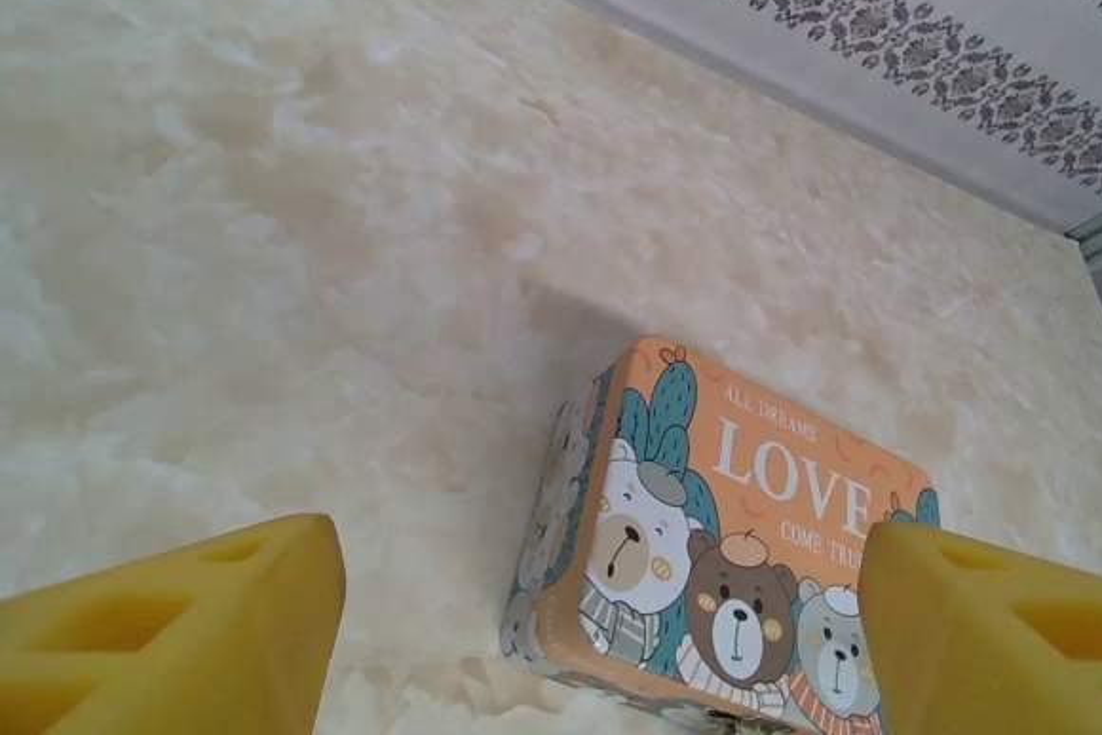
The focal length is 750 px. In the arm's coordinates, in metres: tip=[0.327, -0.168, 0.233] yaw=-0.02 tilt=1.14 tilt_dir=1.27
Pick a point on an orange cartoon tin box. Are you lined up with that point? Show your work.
Orange cartoon tin box: pixel (686, 582)
Going straight down, the gripper lands at: (264, 704)
Error right in the image ≈ 0.120 m
Error up in the image ≈ 0.040 m
Image right, in the arm's axes = (cos(yaw), sin(yaw)) = (cos(-0.02), sin(-0.02)) = (1.000, -0.020)
Image up, in the arm's axes = (-sin(yaw), cos(yaw)) = (0.020, 1.000)
Move = error right × image right + error up × image up = 0.120 × (1.000, -0.020) + 0.040 × (0.020, 1.000) = (0.121, 0.038) m
Target = tip + move = (0.327, -0.168) + (0.121, 0.038) = (0.448, -0.130) m
Length of the move = √(0.121² + 0.038²) = 0.127 m
Lined up (within 0.02 m)? 0.127 ≥ 0.02, so no
